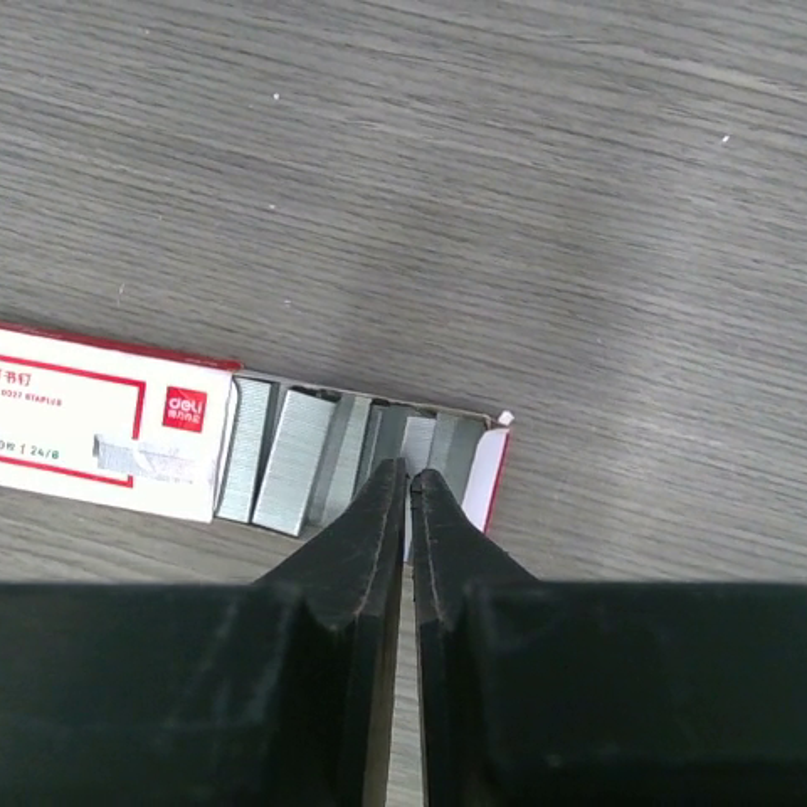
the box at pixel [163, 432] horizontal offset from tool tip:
left 58 mm
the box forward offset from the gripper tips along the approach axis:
13 mm
